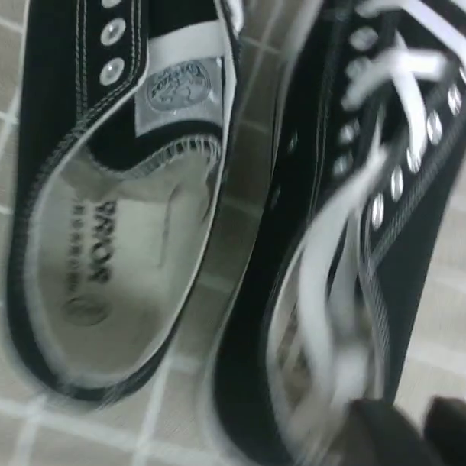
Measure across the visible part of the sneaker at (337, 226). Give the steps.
True span: about 6.6 cm
Opposite edges: (265, 209), (433, 249)
Apparent span = sqrt((433 - 265)^2 + (249 - 209)^2) = 173 px
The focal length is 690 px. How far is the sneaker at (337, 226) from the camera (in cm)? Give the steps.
Distance from the camera = focal length * true span / apparent span = 690 * 6.6 / 173 = 26.3 cm
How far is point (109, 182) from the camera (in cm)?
25.2
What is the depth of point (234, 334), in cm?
27.2
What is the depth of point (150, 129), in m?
0.23
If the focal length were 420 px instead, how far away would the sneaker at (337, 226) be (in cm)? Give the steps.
Distance from the camera = focal length * true span / apparent span = 420 * 6.6 / 173 = 16.0 cm
